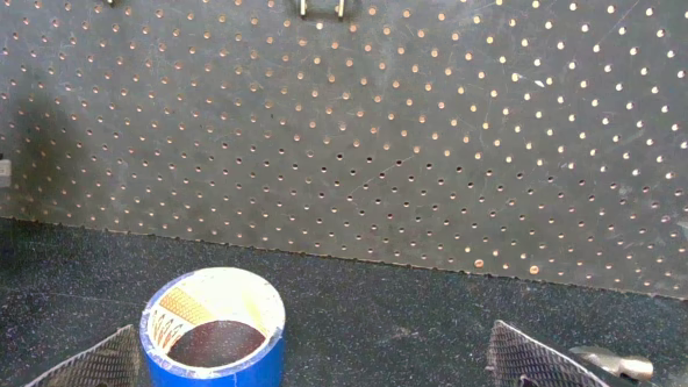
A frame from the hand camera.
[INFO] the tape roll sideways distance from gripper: 7.7 cm left.
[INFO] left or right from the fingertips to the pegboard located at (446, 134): Right.
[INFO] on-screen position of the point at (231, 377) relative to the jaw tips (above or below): Below.
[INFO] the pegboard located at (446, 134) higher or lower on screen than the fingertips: Higher.
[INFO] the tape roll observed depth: 28.3 cm.
